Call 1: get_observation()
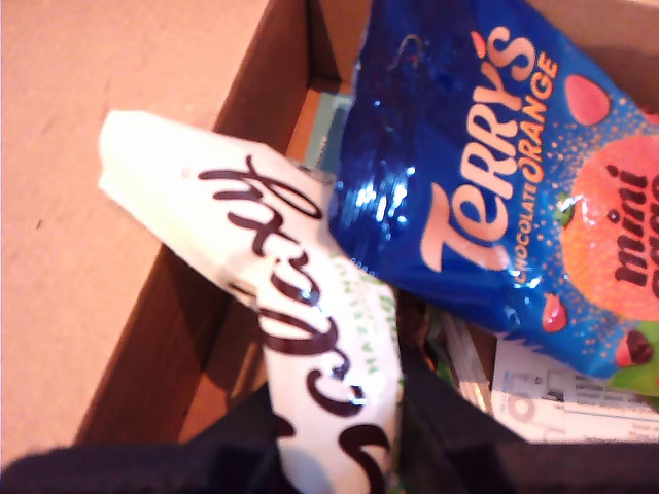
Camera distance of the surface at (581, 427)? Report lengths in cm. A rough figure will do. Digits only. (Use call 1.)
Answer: 16
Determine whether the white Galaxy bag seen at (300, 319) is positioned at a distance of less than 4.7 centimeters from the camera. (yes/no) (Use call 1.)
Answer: no
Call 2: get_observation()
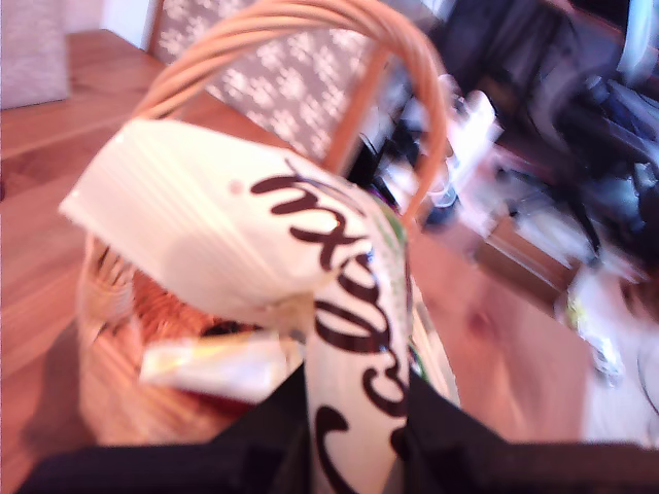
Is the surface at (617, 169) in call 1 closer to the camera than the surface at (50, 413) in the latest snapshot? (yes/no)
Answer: yes
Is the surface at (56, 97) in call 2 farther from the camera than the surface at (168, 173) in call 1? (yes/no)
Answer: yes
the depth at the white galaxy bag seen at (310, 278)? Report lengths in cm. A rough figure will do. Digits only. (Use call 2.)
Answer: 9
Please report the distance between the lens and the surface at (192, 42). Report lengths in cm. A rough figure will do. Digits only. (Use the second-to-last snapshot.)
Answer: 14
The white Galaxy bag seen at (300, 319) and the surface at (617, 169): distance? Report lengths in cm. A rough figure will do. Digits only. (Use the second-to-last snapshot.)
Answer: 12
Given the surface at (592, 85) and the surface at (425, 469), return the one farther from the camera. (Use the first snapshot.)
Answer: surface at (592, 85)
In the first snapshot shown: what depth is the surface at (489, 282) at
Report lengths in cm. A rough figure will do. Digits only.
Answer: 12
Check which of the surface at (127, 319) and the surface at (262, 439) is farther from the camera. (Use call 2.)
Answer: surface at (127, 319)
